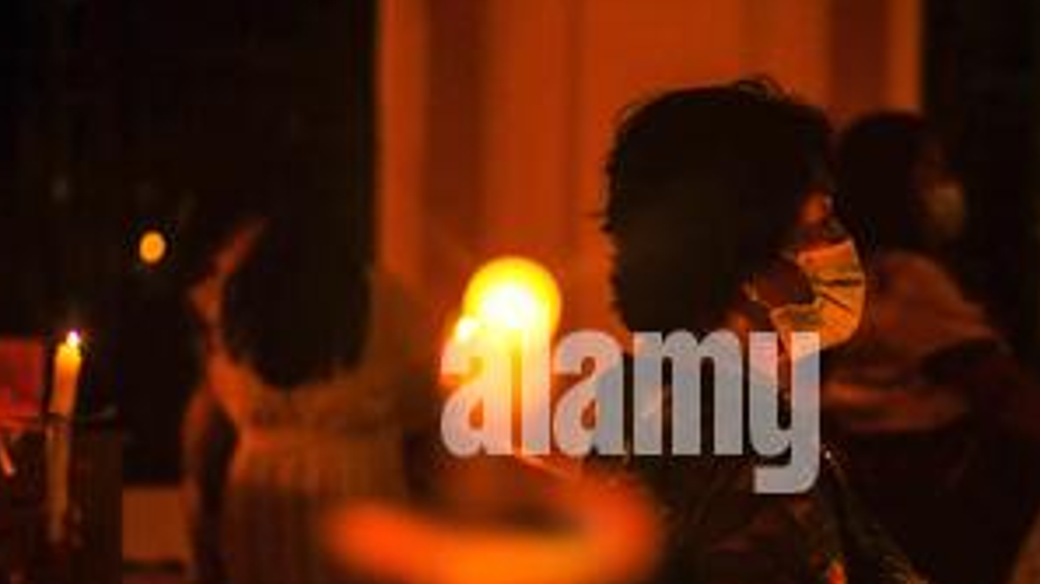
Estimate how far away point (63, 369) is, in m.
3.195
